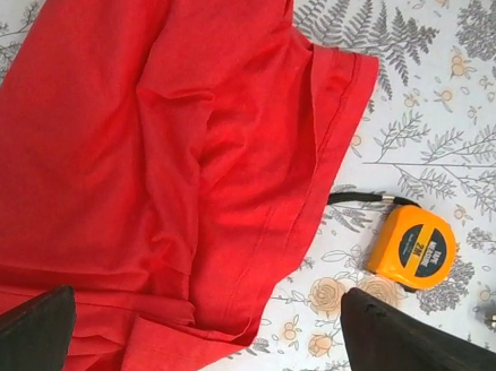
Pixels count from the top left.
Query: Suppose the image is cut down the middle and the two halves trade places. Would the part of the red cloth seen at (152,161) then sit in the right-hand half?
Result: yes
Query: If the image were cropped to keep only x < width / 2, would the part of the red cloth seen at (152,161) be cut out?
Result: no
